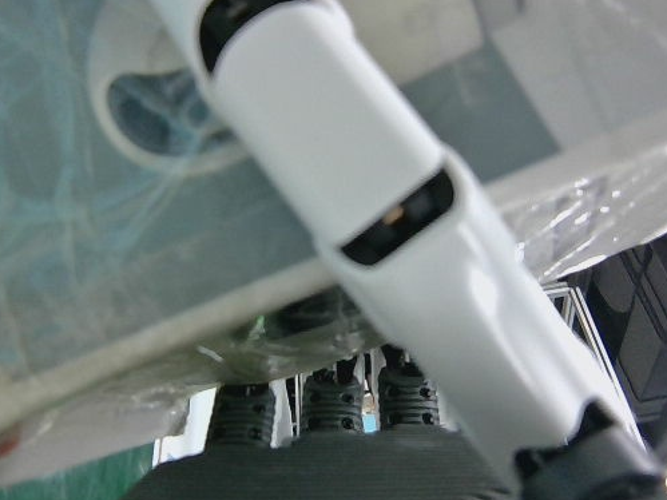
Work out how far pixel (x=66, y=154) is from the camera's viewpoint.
Maybe 113 millimetres.
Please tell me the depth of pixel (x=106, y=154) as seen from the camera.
Somewhere near 111 millimetres.
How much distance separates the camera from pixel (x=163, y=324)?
Close to 102 millimetres.
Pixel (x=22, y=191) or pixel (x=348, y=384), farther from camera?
Pixel (x=348, y=384) is further away.
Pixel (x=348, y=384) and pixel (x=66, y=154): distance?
The distance is about 106 millimetres.
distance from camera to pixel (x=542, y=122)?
It's roughly 97 millimetres from the lens.
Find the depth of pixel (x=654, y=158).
About 96 millimetres.
